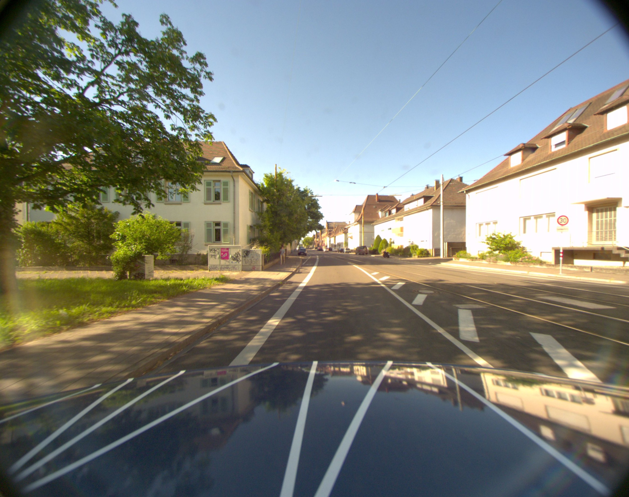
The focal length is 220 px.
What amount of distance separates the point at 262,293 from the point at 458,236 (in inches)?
1237

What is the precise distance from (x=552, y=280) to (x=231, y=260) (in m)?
16.4

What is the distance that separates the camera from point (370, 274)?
12.1 metres

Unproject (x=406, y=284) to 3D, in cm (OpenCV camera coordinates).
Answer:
(363, 132, 882)

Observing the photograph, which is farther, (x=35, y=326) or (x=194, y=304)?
(x=194, y=304)

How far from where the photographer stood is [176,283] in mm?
8943

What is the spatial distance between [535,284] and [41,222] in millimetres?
27882

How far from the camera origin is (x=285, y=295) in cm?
789

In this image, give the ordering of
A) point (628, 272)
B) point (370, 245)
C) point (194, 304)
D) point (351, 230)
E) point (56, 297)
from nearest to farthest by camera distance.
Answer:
point (194, 304)
point (56, 297)
point (628, 272)
point (370, 245)
point (351, 230)

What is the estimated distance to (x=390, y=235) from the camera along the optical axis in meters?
45.0

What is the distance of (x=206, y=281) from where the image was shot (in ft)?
31.9

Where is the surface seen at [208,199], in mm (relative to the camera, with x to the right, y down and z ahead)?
(-8651, -4135, 17760)

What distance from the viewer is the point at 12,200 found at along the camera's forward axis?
18.6 feet

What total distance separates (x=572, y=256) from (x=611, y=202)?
370 cm

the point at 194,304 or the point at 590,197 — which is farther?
the point at 590,197

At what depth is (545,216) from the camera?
16.4m

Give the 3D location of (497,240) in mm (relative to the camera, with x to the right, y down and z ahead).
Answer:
(15216, -906, 18452)

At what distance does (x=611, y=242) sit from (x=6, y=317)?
24.0 metres

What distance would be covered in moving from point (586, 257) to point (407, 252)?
19802mm

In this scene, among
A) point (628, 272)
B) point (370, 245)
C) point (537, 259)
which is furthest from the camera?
point (370, 245)

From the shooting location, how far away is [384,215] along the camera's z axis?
5004 cm

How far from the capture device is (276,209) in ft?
73.0

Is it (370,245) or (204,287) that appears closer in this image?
(204,287)
